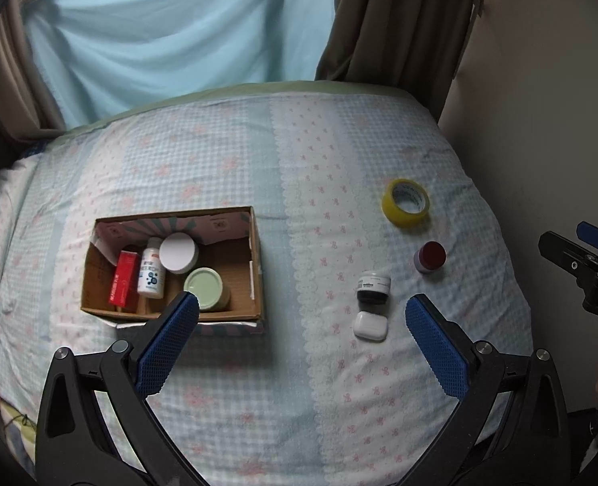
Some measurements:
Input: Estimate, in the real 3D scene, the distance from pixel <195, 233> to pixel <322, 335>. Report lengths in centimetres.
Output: Close to 27.1 cm.
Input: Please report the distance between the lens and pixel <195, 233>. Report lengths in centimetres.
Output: Pixel <195, 233> sits about 39.6 cm away.
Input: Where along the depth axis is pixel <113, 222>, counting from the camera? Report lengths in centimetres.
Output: The camera is 34.9 cm from pixel <113, 222>.
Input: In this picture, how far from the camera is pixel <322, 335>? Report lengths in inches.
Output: About 14.9 in from the camera.
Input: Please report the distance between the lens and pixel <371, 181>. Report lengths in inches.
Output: Somewhere near 19.9 in.
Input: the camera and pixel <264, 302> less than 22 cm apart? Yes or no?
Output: no
